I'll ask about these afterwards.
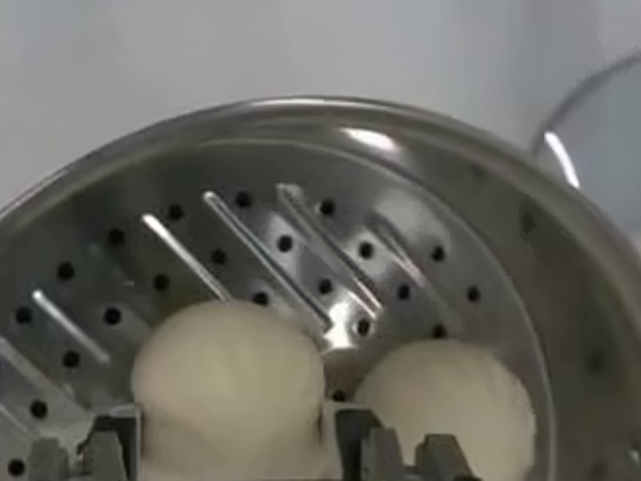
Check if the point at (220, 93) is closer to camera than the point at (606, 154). Yes
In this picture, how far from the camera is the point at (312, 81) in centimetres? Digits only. 42.8
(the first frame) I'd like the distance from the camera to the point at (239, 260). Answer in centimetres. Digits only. 25.4
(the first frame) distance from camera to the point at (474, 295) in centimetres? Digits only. 29.4
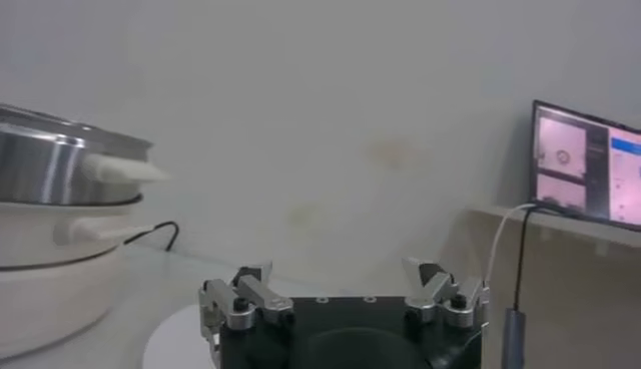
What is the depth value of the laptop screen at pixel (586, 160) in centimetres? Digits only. 67.8
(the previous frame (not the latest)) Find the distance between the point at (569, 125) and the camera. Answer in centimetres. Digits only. 49.2
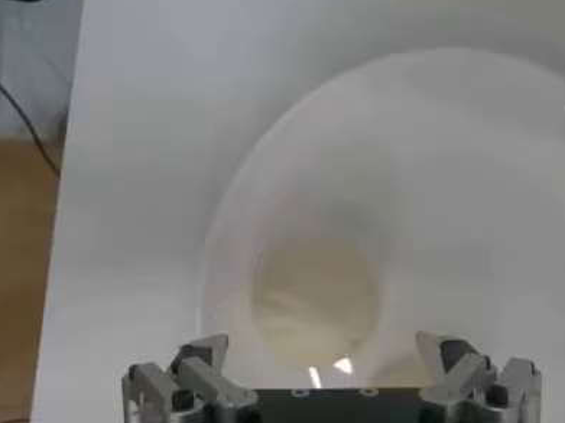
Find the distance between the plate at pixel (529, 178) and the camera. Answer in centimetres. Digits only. 30.6
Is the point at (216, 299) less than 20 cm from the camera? No
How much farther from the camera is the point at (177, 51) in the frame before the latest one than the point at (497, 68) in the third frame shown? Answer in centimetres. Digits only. 39.3
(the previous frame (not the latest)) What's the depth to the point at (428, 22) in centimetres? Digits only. 70.3
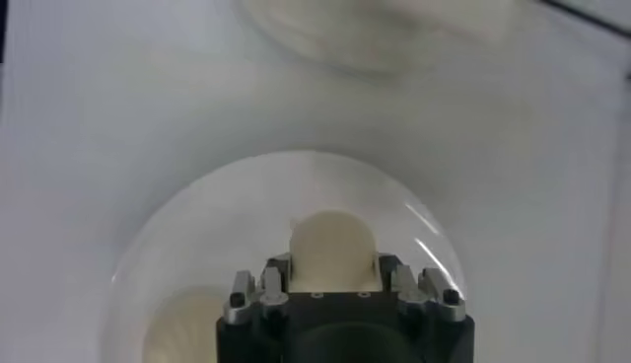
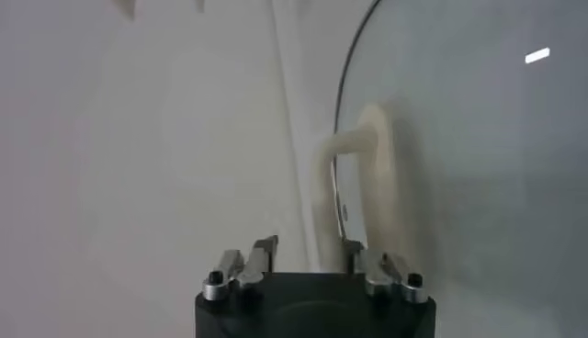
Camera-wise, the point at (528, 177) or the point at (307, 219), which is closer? point at (528, 177)
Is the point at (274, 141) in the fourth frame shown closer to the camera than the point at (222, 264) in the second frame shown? Yes
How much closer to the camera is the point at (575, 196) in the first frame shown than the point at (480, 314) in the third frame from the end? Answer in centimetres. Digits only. 8.5
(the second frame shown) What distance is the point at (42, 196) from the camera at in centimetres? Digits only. 28.1
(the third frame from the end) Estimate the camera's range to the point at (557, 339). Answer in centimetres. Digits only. 31.1
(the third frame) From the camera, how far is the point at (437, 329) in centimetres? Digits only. 30.9
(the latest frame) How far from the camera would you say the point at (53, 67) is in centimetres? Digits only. 48.4
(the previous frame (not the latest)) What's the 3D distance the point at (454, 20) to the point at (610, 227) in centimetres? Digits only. 28.3
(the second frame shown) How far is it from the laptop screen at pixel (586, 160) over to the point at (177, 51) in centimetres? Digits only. 87.5
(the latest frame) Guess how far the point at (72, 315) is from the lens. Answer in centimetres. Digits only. 47.7
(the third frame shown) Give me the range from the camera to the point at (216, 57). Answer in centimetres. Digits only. 30.8
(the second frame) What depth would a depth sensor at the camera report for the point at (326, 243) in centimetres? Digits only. 71.7
